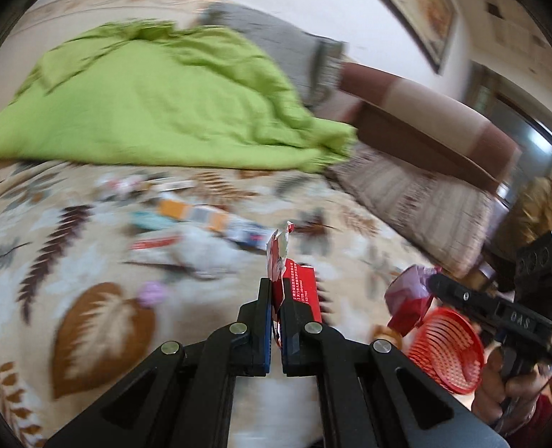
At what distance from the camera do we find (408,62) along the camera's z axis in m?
1.197

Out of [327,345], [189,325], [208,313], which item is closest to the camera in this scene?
[327,345]

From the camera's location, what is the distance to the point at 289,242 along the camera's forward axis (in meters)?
0.397

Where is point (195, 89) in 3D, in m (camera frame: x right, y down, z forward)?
(-0.235, -0.396, 0.526)

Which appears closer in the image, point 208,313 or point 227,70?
point 208,313

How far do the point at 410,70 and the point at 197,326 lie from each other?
2.136m

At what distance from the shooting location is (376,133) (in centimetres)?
86.4

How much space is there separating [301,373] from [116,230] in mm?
325

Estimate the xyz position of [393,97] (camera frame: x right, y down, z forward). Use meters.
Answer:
(0.494, -0.539, 0.721)

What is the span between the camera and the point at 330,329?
79 millimetres

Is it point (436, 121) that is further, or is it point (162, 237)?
point (436, 121)

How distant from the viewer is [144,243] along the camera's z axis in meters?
0.244

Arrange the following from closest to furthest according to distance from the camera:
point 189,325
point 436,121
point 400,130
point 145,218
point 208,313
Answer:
point 189,325 → point 208,313 → point 145,218 → point 436,121 → point 400,130

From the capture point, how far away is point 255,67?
61.3 centimetres

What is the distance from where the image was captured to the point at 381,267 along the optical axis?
0.423 m

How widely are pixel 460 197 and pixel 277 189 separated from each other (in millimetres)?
595

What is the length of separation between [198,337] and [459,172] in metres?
0.898

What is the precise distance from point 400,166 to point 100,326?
970mm

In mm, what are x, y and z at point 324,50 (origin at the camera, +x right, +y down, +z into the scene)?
(214, -762, 726)

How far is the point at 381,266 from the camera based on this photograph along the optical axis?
42.4cm

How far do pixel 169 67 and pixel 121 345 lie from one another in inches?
27.97

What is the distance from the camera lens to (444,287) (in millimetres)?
142

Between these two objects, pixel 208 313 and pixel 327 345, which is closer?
pixel 327 345
